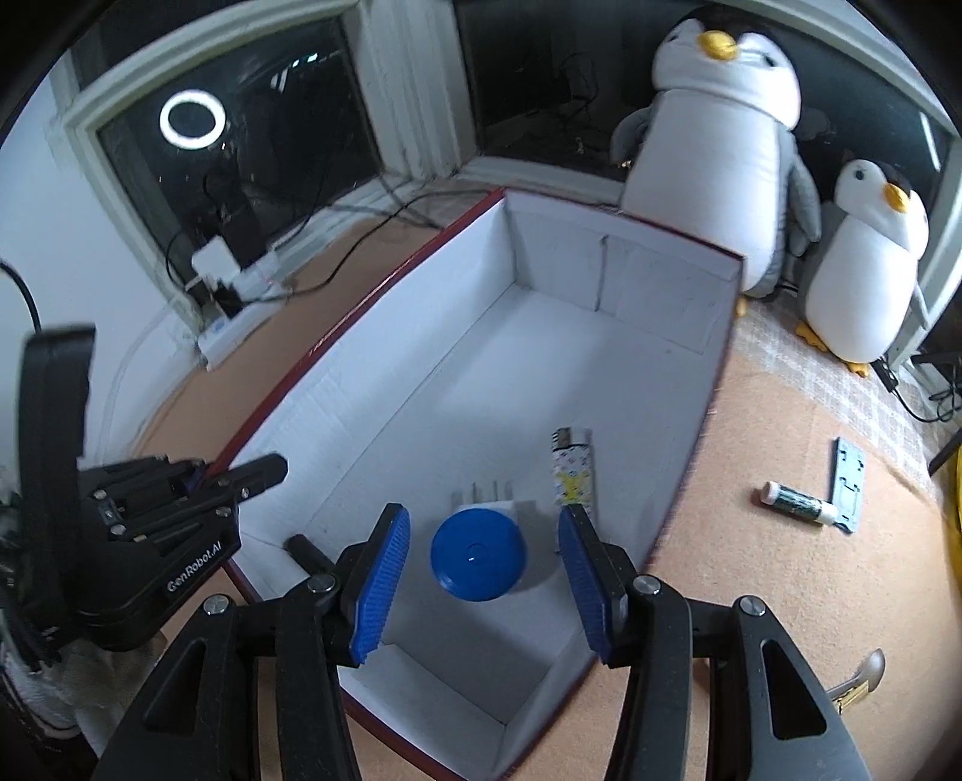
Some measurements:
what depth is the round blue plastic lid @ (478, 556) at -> 0.178 m.
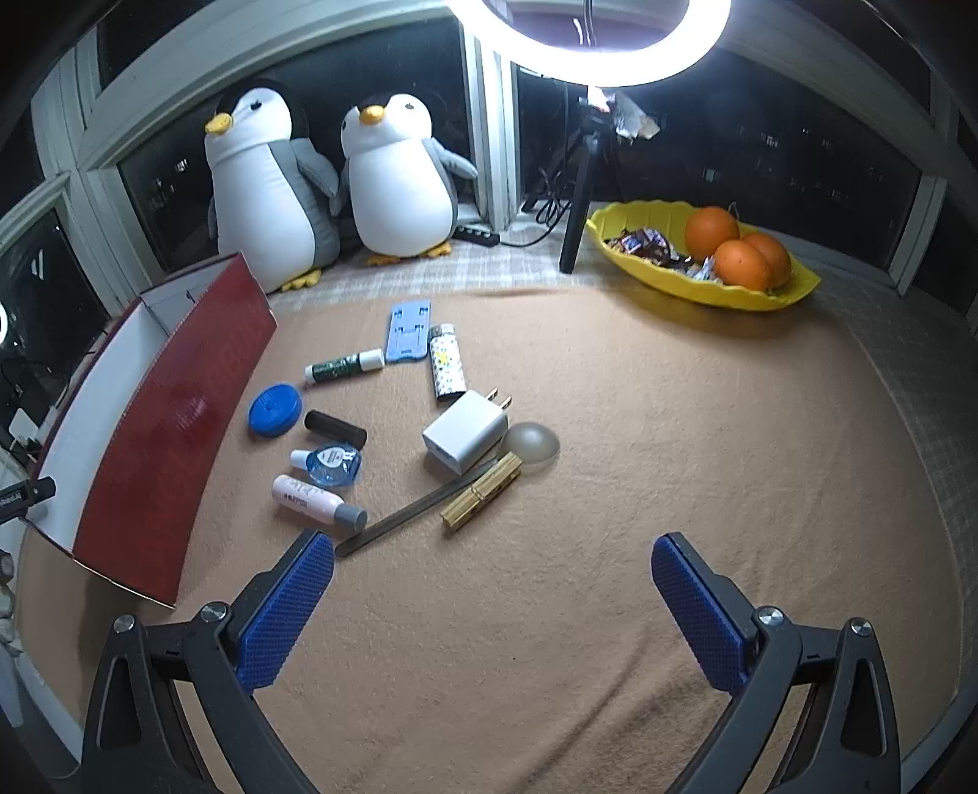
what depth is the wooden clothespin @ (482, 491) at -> 0.224 m.
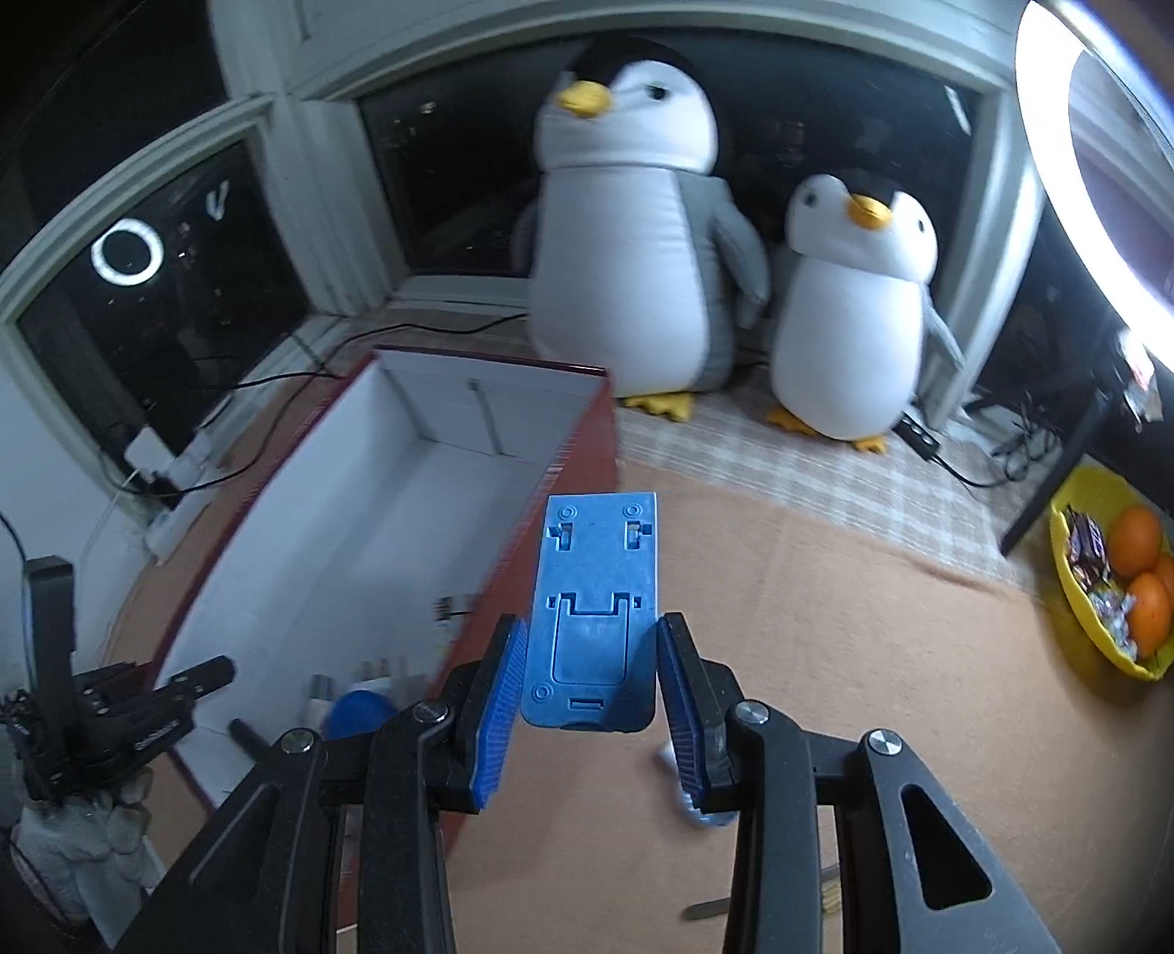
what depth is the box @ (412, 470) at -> 0.355 m.
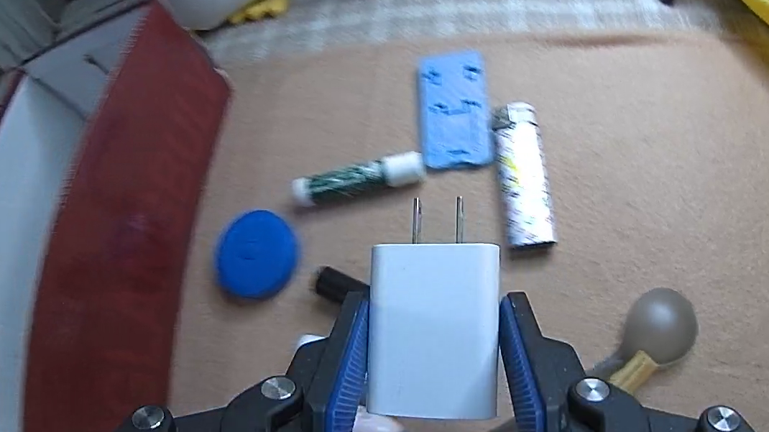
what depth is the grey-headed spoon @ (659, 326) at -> 0.181 m.
